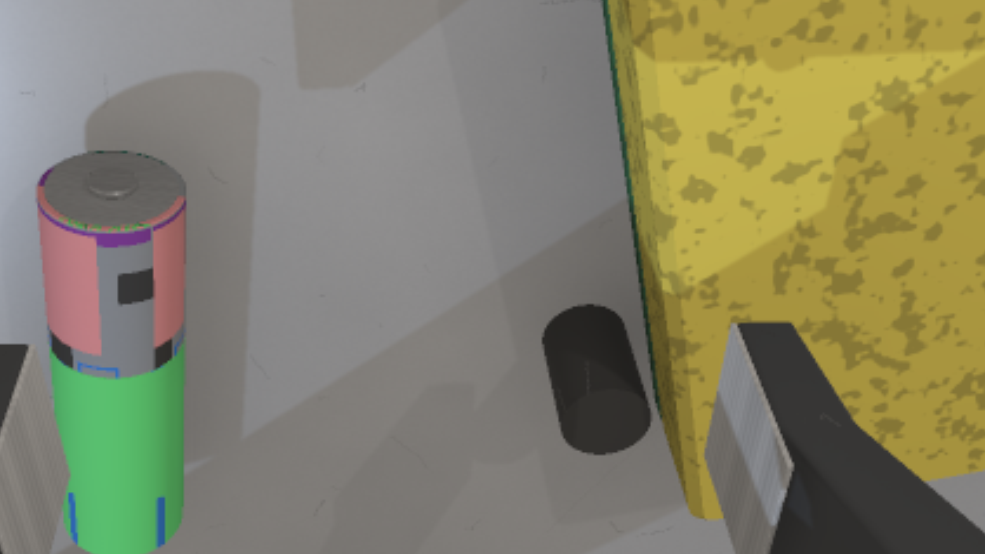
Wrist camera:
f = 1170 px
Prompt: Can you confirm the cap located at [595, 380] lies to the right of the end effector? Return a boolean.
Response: True

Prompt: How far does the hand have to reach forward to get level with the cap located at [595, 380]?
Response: 3.0 cm.

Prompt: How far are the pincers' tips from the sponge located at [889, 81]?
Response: 7.3 cm.

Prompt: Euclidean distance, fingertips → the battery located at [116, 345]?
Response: 4.9 cm.

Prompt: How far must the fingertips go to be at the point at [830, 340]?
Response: 6.8 cm.

